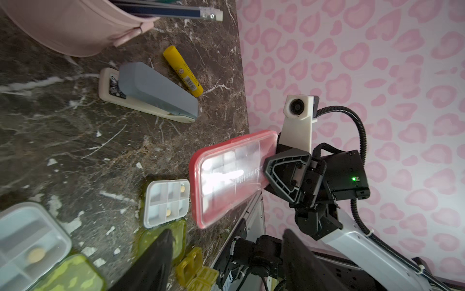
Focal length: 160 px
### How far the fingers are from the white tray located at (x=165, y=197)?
It measures 20.5 centimetres.

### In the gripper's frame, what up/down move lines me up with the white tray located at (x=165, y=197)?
The gripper should go 10.7 centimetres down.

